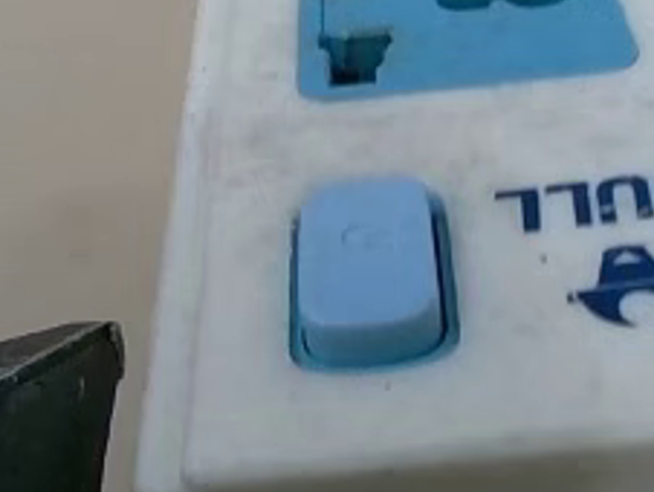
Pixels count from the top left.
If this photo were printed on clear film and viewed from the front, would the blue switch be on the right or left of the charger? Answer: left
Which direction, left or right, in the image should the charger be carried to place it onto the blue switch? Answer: left
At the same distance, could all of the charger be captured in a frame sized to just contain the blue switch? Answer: no
